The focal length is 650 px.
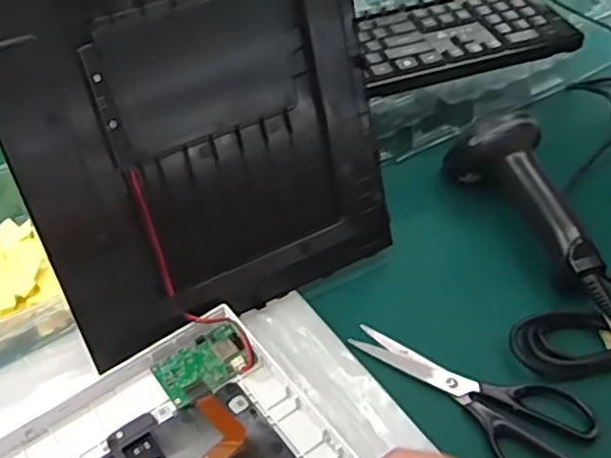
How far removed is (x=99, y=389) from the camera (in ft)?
1.398

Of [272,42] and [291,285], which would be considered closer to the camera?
[272,42]

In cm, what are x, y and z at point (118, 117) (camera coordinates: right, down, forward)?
(-11.2, -6.6, 38.5)

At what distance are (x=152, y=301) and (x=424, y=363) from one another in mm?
192

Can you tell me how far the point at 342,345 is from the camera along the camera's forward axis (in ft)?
1.490

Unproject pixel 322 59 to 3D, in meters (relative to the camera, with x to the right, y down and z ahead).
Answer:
(0.011, -0.114, 0.443)

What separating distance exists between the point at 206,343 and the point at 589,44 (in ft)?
1.801

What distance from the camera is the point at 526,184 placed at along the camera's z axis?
51.4cm

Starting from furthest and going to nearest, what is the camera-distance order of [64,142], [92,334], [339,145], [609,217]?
[609,217], [339,145], [92,334], [64,142]

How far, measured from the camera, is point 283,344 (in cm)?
45.7

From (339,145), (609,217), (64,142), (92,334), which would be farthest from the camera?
(609,217)

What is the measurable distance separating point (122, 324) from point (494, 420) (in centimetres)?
25.0

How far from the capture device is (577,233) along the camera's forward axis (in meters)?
0.478

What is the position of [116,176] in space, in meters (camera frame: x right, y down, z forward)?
(-0.117, -0.032, 0.394)

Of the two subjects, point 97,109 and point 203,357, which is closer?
point 97,109

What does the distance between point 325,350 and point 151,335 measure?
0.398 feet

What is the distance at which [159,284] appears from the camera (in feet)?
1.406

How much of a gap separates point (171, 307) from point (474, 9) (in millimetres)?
414

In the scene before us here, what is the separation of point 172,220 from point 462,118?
1.086 ft

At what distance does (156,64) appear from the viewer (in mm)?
389

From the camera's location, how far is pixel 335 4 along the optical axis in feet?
1.443

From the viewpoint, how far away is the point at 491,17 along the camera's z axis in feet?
2.041
